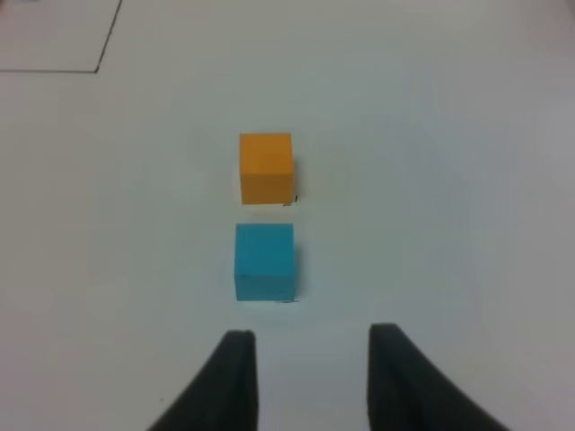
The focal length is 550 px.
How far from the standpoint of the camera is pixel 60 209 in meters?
0.43

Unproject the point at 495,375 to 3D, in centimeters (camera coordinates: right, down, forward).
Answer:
(13.7, 10.6, 36.7)

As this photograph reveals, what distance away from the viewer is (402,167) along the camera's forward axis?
1.534 feet

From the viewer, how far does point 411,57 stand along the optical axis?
21.60 inches

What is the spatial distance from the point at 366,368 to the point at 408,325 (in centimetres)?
4.5

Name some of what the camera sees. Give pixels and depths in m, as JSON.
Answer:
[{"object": "drawn rectangle", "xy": [97, 71], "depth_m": 0.523}, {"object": "orange cube", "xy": [267, 167], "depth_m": 0.411}, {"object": "blue cube", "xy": [265, 260], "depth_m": 0.366}]

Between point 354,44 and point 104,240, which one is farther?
point 354,44

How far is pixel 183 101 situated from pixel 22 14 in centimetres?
21.3

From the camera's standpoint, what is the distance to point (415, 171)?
466 millimetres

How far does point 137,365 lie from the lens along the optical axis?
1.194 ft

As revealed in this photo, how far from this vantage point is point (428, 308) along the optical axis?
39.4 centimetres

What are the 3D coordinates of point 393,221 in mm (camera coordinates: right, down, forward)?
(83, 4, 436)

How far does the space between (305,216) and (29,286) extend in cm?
20.9

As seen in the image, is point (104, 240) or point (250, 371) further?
point (104, 240)

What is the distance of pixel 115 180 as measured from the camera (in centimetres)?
45.1

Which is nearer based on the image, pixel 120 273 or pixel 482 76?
pixel 120 273

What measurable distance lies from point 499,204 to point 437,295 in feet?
0.34

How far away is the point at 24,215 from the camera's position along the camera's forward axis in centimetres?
42.9
